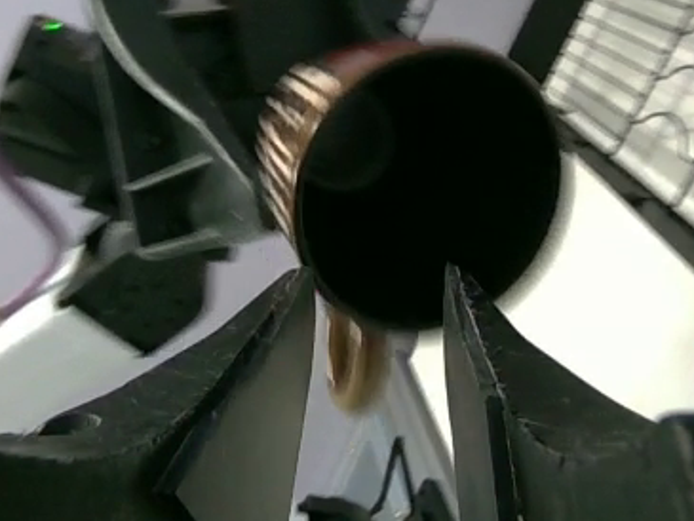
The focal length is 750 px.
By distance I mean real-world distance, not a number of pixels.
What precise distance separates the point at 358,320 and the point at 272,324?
5.3cm

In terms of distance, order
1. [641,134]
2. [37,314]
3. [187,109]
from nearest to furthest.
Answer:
[187,109], [37,314], [641,134]

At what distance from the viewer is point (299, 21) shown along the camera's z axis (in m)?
0.274

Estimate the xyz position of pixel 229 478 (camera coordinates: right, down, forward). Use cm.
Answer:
(-1.3, 2.5, 8.9)

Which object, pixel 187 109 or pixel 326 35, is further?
pixel 326 35

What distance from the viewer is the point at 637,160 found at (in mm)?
520

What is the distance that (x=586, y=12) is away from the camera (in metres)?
0.633

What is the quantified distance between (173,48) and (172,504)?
18.9 centimetres

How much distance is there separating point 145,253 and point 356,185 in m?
0.076

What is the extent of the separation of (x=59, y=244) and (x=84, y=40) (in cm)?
46.1

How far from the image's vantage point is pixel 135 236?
245 millimetres

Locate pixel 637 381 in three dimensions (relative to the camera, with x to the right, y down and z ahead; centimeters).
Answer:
(19.5, 8.1, 49.5)

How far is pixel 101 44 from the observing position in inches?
9.49

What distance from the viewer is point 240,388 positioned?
93mm

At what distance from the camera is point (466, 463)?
107 mm

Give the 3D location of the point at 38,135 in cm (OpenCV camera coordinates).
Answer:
(-13.1, -5.4, 32.5)

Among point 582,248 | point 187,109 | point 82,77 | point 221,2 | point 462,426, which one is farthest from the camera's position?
point 582,248

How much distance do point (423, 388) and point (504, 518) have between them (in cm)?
74.8

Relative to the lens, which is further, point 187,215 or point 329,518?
point 329,518

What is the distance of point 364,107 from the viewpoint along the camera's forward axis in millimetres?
210

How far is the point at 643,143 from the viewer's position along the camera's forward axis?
20.41 inches

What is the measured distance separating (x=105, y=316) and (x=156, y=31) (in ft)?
0.604

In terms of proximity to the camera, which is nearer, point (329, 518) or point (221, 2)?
point (221, 2)
